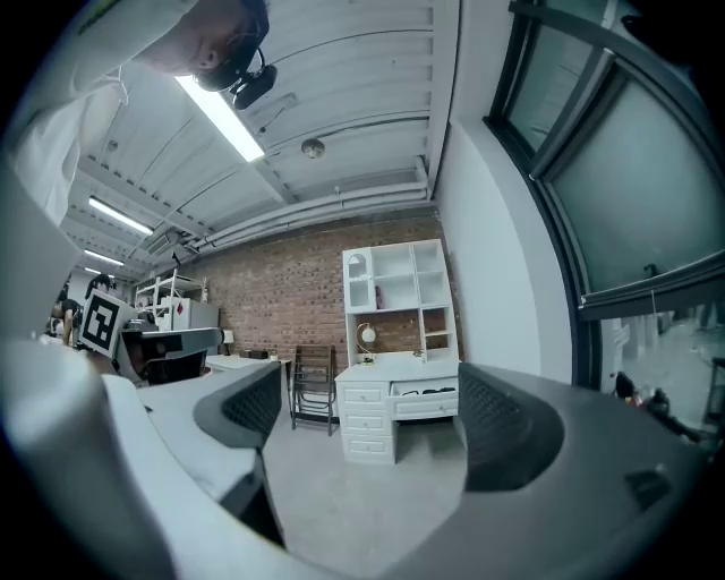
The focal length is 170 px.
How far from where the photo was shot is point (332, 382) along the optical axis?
180.0 centimetres

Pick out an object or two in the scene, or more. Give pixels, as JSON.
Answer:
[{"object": "umbrella", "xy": [429, 393]}]

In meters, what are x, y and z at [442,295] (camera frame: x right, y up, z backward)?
(0.826, -0.098, -1.733)

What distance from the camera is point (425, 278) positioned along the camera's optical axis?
1.809 metres

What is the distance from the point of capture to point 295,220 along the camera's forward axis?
7.223ft

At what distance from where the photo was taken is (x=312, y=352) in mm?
1980

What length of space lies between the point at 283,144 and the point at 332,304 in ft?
6.243

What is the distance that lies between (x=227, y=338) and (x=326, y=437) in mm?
1990

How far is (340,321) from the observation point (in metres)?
2.010

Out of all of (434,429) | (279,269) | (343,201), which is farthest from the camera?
(279,269)

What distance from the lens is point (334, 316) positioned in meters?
2.032

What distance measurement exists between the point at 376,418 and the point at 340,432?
794mm

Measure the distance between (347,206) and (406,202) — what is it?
0.734 m

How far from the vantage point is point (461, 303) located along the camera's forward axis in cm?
168.9

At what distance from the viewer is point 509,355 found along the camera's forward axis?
85.5 cm

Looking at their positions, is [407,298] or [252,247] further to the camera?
[252,247]

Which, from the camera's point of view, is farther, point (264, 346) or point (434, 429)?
point (264, 346)

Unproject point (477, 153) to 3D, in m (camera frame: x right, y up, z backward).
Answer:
(0.770, 0.913, -0.865)
